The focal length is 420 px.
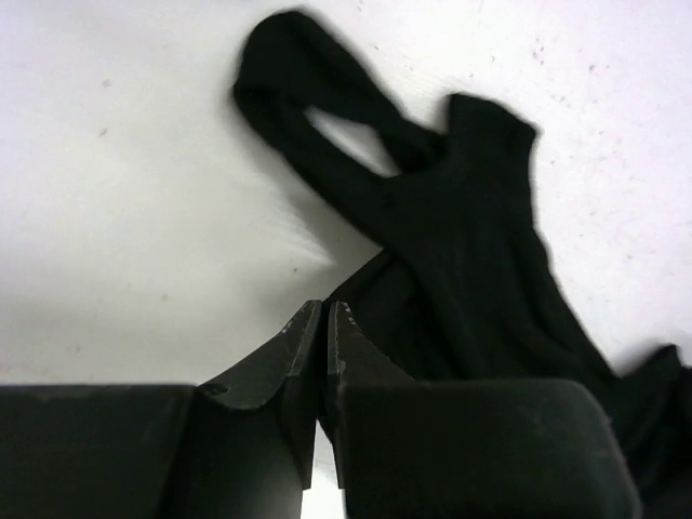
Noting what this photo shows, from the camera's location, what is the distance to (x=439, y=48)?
25.1cm

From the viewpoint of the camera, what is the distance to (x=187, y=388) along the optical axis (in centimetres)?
3.5

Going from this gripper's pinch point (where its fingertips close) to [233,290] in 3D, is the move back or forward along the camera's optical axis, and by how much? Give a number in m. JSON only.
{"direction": "forward", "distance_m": 0.070}

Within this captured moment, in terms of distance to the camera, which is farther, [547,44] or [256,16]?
[547,44]

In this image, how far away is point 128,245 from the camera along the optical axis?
0.208 meters

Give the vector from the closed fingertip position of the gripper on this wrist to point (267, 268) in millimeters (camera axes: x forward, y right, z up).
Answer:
(75, -33, 15)

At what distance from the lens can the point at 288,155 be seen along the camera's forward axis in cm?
22.4

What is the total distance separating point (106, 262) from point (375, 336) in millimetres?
143

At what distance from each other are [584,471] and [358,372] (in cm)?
5.6

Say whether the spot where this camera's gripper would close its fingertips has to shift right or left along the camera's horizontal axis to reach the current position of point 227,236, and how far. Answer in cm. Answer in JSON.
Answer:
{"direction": "left", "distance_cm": 5.3}

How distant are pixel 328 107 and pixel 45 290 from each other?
16.9 cm

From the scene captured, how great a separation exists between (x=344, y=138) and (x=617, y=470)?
0.733ft

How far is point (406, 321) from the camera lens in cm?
24.0

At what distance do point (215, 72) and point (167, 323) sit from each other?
13.3cm

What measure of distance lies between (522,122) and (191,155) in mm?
197

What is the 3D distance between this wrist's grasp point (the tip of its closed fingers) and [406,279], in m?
0.096

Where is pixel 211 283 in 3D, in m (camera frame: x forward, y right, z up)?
(0.217, -0.065, -0.009)

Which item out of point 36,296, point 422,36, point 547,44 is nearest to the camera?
point 36,296

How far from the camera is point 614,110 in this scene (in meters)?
0.282

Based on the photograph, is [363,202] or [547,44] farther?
[547,44]

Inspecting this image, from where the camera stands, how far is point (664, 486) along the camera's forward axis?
0.269 m

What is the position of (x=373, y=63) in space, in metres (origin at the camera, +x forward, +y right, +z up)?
(0.241, 0.020, 0.116)

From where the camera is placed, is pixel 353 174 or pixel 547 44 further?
pixel 547 44

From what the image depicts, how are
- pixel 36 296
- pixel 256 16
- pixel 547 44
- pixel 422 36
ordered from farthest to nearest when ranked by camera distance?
pixel 547 44, pixel 422 36, pixel 256 16, pixel 36 296

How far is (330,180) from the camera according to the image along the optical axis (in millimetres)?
226

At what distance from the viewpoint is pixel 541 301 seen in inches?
9.91

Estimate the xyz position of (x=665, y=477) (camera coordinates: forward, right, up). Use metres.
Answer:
(0.270, 0.211, -0.137)
